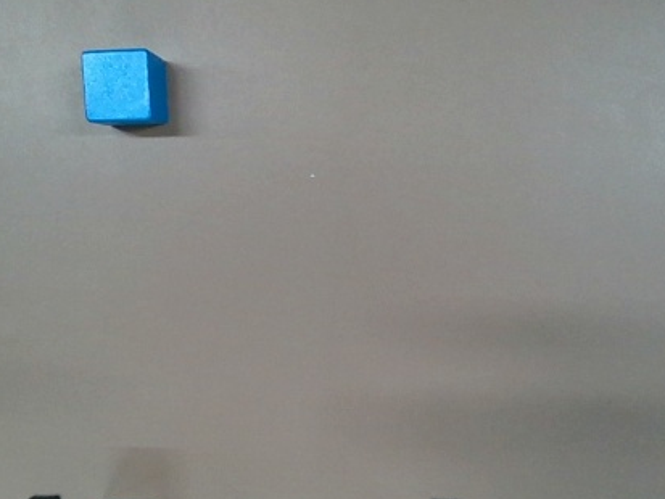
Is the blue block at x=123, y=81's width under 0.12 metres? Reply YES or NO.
YES
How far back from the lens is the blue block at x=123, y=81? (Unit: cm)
Around 44.5 centimetres.
